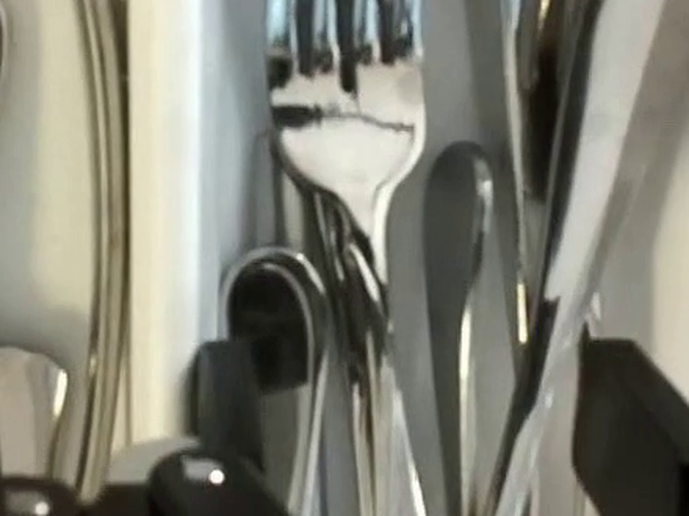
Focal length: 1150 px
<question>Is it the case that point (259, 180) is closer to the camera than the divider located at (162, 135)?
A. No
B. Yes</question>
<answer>A.</answer>
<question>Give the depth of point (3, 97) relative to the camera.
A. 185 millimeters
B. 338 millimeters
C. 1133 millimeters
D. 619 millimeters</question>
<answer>A.</answer>
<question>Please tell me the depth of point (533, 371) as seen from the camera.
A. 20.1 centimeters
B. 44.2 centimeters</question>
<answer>A.</answer>
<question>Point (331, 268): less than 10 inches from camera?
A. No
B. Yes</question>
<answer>B.</answer>
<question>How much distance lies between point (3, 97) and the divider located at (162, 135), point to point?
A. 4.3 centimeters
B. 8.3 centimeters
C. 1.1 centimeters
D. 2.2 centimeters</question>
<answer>A.</answer>
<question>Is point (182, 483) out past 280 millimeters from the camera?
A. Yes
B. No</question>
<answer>B.</answer>
